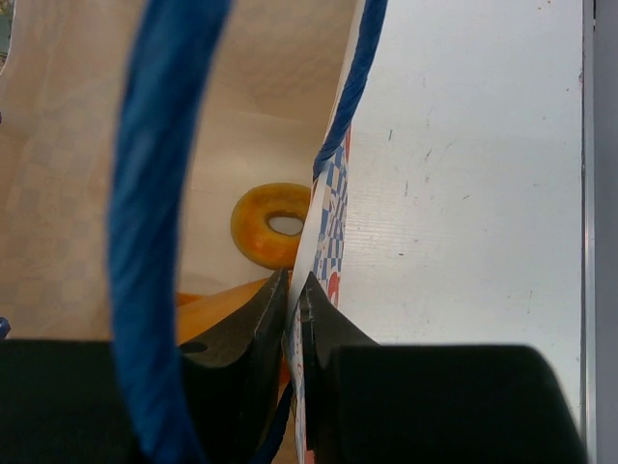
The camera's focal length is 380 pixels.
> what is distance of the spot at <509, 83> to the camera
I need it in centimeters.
40.3
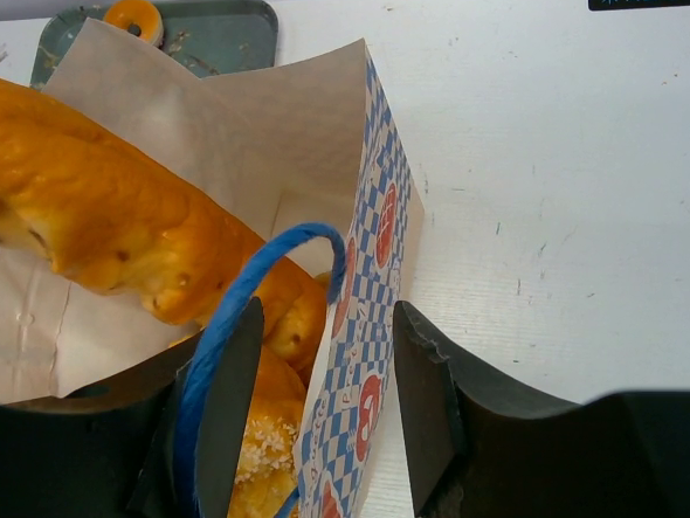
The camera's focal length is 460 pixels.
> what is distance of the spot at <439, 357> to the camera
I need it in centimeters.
9.6
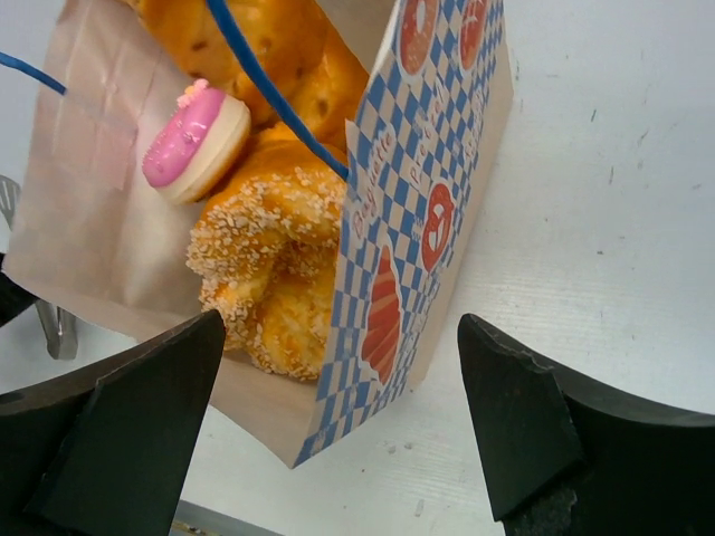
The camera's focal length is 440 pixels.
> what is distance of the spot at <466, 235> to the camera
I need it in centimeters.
37.1
